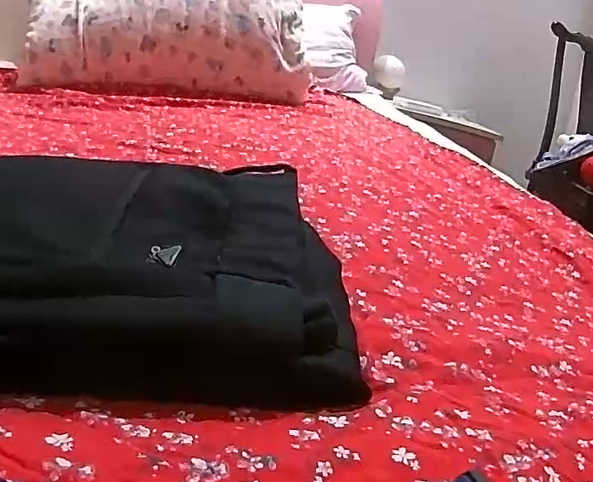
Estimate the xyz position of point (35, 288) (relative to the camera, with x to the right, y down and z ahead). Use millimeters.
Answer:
(-116, 18, 208)

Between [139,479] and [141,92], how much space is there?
1.082 meters

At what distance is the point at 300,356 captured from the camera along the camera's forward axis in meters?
0.228

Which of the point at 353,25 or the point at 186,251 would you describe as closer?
the point at 186,251

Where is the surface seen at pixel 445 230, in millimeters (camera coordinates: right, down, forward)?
(162, -15, 542)

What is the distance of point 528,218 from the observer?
660 millimetres

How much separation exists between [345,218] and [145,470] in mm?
370

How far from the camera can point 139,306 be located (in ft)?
0.688

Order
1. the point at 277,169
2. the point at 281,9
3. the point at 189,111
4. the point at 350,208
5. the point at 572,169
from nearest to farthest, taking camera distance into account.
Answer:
the point at 277,169 → the point at 350,208 → the point at 189,111 → the point at 281,9 → the point at 572,169

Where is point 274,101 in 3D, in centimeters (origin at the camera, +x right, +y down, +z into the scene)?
(-4.5, -33.3, 118.3)

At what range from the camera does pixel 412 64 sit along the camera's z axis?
77.84 inches

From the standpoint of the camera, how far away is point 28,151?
23.66 inches

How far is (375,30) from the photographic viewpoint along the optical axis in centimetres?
180.1

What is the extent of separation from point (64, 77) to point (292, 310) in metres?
1.065

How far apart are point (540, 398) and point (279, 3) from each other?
43.75 inches

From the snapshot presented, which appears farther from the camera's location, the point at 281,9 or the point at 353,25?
the point at 353,25

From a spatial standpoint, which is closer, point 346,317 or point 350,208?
point 346,317

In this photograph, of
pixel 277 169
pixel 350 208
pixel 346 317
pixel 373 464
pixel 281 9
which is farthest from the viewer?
pixel 281 9

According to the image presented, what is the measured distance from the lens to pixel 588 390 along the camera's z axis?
0.283 m

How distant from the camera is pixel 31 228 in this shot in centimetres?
26.6

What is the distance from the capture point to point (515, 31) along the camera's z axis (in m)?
2.008

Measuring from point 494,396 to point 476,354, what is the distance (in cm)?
4.1

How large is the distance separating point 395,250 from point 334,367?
0.768ft
